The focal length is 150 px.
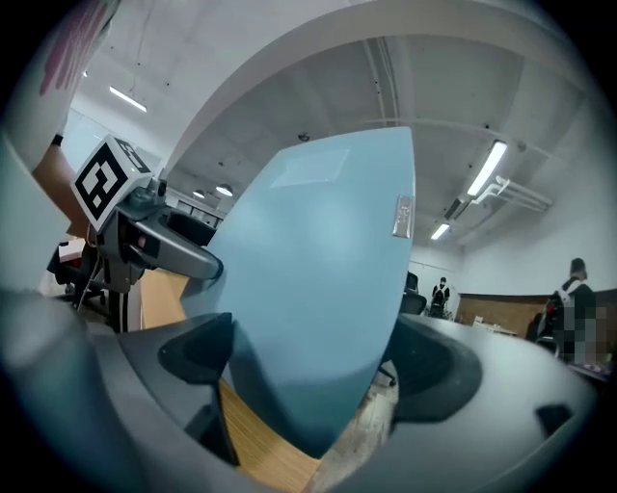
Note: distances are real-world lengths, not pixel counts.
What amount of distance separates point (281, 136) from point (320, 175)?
12.557 ft

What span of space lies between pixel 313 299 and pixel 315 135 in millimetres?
3545

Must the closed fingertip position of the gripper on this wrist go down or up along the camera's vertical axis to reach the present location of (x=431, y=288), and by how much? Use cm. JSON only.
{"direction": "down", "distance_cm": 152.3}

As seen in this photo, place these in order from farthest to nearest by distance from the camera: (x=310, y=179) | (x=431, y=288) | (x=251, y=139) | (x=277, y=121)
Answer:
(x=431, y=288)
(x=251, y=139)
(x=277, y=121)
(x=310, y=179)

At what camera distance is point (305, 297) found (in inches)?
2.73

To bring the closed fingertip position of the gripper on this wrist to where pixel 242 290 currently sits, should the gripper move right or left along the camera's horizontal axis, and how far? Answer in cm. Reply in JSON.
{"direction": "left", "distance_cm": 3.8}

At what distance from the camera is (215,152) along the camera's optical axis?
3.370m

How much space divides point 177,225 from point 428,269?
20.194 ft

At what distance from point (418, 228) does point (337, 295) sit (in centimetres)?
631.8

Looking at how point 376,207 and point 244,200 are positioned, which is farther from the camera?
point 244,200

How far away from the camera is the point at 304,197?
0.351 feet

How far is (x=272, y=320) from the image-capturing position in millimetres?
70

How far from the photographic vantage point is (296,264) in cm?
8.2

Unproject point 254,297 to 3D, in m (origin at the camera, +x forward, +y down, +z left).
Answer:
(0.085, 0.034, 0.033)

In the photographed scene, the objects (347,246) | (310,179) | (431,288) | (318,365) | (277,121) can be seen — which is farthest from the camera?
(431,288)

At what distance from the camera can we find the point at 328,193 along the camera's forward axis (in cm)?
10.1

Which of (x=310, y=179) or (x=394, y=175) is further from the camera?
(x=310, y=179)

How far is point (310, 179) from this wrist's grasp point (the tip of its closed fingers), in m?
0.106

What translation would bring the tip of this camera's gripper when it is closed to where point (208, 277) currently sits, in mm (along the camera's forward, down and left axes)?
(11, -21, 85)

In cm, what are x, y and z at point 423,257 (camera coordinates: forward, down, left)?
(448.2, 52.7, -421.3)

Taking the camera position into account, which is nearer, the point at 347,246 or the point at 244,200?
the point at 347,246

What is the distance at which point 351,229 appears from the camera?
0.079 meters

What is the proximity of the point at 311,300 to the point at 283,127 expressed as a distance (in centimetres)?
371.9

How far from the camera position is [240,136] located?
9.774 feet

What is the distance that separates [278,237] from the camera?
0.099 m

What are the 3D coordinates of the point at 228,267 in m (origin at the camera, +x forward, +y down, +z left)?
(0.134, 0.024, 0.079)

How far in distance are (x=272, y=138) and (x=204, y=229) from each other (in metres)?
3.917
